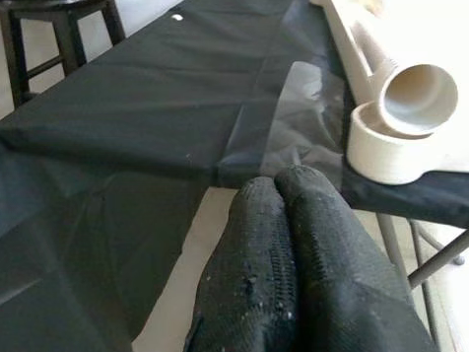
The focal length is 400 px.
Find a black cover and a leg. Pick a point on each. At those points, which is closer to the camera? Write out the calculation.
Black cover: pixel (172, 108), depth ≈ 34.4 cm
Leg: pixel (65, 23), depth ≈ 84.8 cm
Compare the depths: 34.4 < 84.8
Closer: black cover
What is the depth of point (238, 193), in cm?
8.6
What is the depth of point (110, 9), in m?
0.932
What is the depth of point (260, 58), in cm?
43.9
